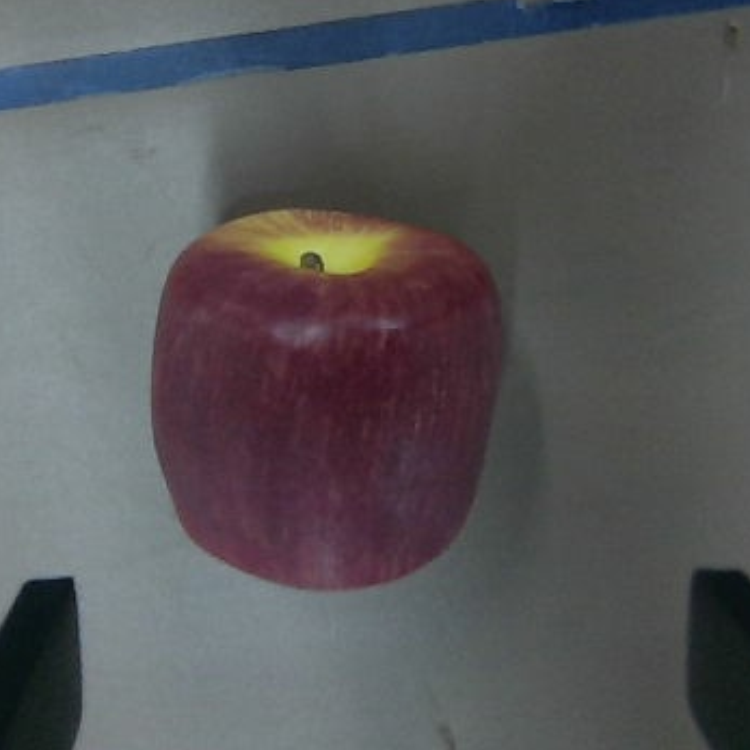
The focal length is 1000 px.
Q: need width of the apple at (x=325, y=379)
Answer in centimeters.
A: I'd say 6.9 centimeters.
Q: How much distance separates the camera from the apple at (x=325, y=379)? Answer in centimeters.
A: That's 18.3 centimeters.
